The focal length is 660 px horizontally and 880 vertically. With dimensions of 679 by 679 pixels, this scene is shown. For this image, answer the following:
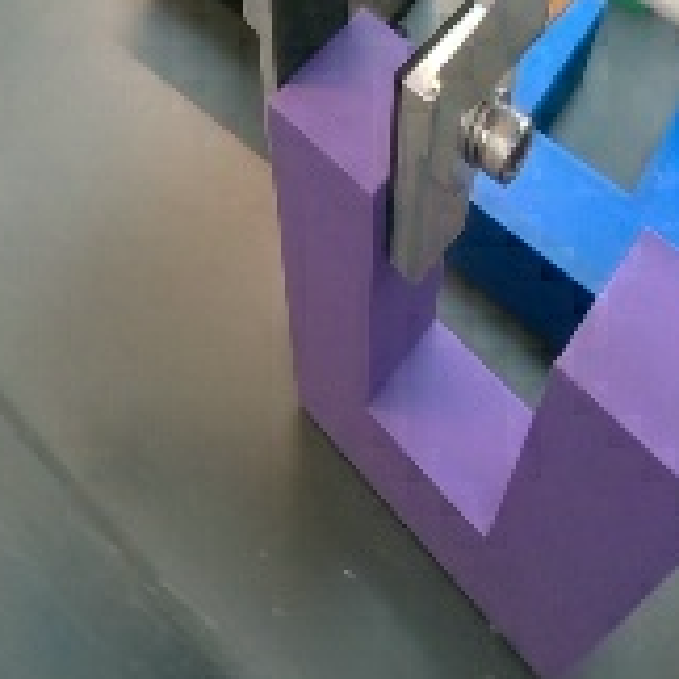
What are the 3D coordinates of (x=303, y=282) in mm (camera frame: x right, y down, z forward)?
(-9, -11, 170)

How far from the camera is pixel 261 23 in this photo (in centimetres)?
13.2

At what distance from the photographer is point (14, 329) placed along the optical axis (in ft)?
0.759

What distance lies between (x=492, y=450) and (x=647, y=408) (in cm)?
7.1

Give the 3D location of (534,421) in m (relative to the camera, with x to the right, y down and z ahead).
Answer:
(0.037, 0.012, 0.125)

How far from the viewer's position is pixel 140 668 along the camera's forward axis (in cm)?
16.5

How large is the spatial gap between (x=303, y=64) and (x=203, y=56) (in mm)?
163

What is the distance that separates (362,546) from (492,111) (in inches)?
4.71

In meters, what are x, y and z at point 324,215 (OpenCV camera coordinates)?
(-0.003, -0.021, 0.145)

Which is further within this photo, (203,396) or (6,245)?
(6,245)

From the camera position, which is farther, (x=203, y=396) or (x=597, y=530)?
(x=203, y=396)

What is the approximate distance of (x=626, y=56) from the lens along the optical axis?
0.945ft

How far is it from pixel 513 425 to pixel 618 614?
0.159ft

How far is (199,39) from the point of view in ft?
0.956

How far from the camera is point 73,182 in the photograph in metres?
0.258

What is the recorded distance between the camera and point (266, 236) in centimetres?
24.8

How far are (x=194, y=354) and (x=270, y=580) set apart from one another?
0.066 meters

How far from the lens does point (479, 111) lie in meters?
0.113

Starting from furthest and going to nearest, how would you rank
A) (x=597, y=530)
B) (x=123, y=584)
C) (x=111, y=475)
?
1. (x=111, y=475)
2. (x=123, y=584)
3. (x=597, y=530)

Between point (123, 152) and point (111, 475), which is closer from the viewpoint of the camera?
point (111, 475)

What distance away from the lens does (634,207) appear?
215 millimetres

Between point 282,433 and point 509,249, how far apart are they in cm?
8.8

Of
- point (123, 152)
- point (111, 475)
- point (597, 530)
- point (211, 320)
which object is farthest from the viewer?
point (123, 152)
